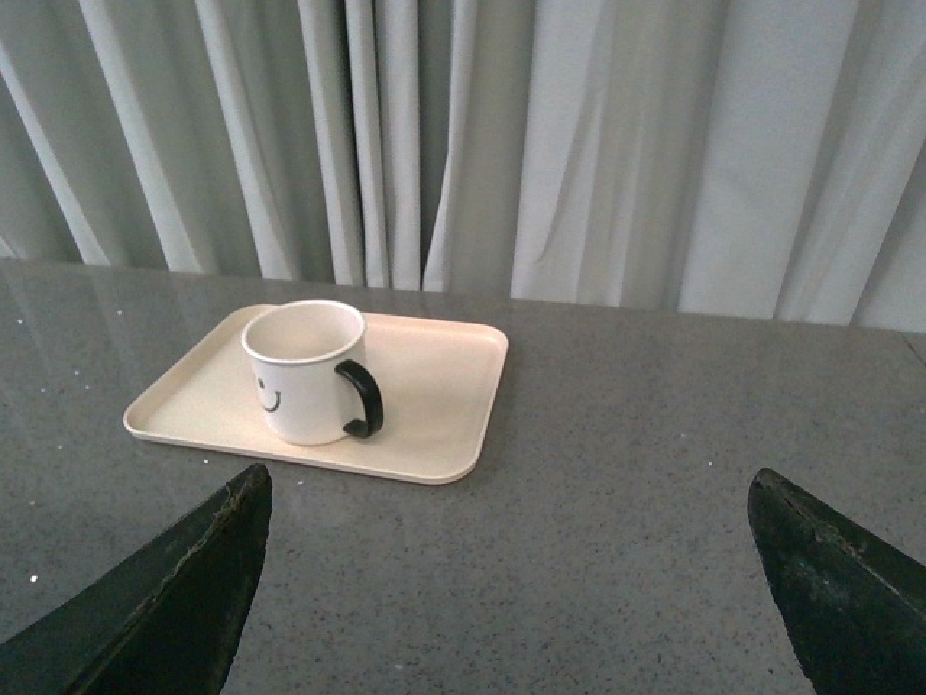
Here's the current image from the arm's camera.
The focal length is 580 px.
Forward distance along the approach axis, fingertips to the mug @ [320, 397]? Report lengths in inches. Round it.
11
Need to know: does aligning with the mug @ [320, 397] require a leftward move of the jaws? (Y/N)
Y.
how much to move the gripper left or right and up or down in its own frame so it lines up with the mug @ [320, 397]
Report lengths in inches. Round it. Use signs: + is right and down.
[-5, 7]
